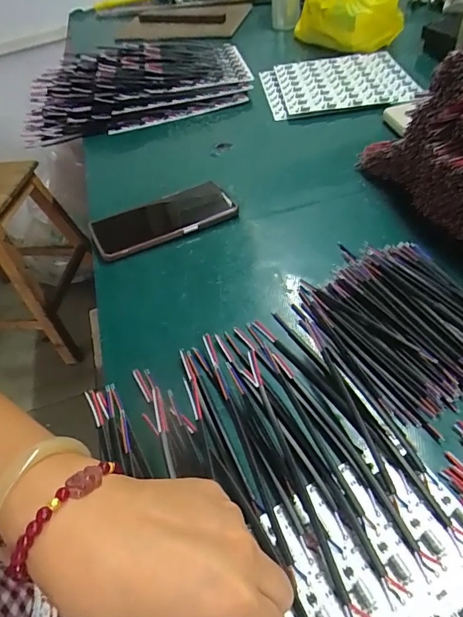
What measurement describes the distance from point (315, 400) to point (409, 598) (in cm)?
12.9

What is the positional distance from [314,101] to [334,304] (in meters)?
0.416

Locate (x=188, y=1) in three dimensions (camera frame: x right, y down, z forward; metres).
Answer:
(-0.112, -0.807, 1.069)

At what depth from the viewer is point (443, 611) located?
0.219 m

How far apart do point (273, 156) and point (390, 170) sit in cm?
28.1

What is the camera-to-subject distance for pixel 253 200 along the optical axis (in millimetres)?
810

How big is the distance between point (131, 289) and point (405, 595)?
32.2cm

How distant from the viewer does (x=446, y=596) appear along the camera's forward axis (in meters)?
0.223

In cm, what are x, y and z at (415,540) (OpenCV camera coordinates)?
(10.9, 13.8, 24.2)

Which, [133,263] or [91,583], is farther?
[133,263]

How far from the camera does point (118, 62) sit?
72.7 centimetres

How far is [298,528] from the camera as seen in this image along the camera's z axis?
0.254 m

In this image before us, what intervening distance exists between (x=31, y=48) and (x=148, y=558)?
1.446 metres

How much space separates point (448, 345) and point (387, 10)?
640 millimetres

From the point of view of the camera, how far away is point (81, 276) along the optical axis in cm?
146.3

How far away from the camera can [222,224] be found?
1.552 feet

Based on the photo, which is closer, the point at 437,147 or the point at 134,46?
the point at 437,147

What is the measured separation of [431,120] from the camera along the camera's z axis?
38.9 cm

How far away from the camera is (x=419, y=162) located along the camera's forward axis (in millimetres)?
424

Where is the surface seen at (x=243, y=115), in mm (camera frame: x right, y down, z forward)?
(20, -321, 676)

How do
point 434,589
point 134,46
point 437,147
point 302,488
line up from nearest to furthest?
point 434,589 < point 302,488 < point 437,147 < point 134,46

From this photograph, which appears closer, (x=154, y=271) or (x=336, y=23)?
(x=154, y=271)

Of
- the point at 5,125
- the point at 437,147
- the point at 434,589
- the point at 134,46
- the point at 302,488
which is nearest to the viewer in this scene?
the point at 434,589
